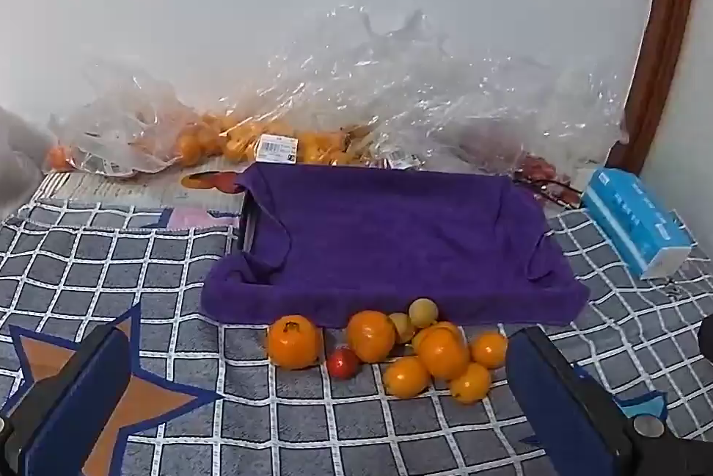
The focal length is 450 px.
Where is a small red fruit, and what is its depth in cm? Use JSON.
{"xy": [341, 362], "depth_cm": 33.0}
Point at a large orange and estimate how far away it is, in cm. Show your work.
Location: (370, 328)
Edges: (353, 349), (390, 319)
Apparent span = sqrt((390 - 353)^2 + (349 - 319)^2) = 48 px
Physical span: about 3.7 cm
Distance = focal length * physical span / apparent span = 450 * 3.7 / 48 = 34.7 cm
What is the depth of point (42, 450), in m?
0.06
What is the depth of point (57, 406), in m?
0.07
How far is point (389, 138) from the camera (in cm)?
56.2
